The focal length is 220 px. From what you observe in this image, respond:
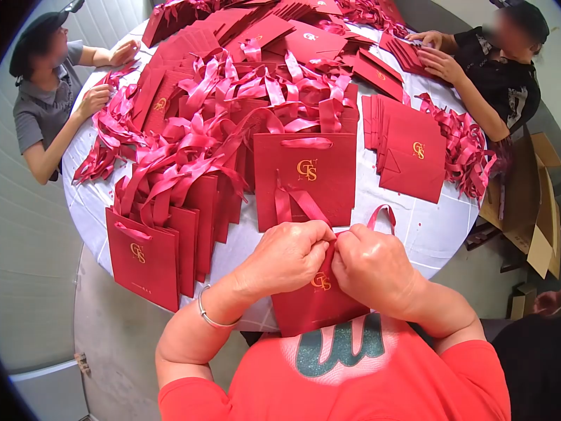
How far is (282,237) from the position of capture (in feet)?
0.710

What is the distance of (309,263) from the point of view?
212 mm

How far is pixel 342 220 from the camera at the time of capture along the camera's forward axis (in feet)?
0.990

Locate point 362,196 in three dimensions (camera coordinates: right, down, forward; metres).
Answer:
(0.133, -0.023, 0.333)

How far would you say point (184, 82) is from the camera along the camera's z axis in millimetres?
292

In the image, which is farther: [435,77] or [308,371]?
[435,77]

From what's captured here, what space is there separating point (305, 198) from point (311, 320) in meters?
0.172

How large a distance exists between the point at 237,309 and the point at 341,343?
0.457 feet

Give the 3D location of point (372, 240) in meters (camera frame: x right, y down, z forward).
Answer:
(0.089, 0.030, 0.197)

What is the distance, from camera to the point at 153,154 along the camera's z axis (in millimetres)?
236

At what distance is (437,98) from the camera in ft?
1.377

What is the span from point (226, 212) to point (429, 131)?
39.5 centimetres

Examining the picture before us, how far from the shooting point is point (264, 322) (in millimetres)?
282

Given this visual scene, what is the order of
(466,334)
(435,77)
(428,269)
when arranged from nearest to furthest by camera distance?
1. (466,334)
2. (428,269)
3. (435,77)

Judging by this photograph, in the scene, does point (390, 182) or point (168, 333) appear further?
point (390, 182)

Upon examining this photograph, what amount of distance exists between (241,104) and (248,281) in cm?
23.1

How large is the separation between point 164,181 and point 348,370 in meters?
0.303

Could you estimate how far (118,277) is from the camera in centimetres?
27.5

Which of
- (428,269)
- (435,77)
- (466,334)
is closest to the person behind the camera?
(466,334)

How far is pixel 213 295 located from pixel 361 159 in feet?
1.027

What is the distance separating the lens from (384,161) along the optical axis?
0.329 m

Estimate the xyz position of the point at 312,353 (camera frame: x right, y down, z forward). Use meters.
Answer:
(0.035, 0.174, 0.218)

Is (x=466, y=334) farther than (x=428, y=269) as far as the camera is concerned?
No
